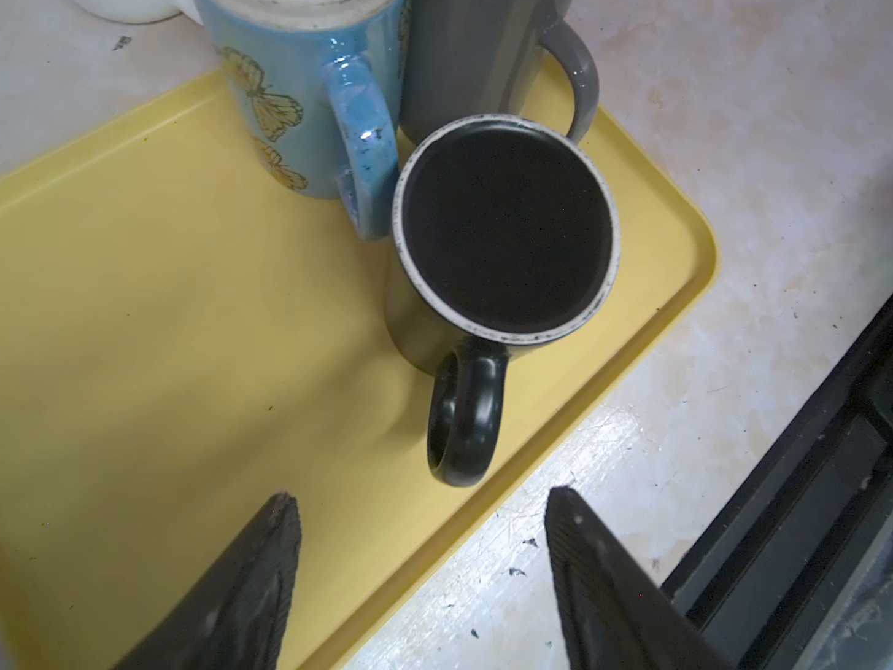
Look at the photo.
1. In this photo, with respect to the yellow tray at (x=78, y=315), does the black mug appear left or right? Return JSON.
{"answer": "right"}
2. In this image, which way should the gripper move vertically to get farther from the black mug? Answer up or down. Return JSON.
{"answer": "down"}
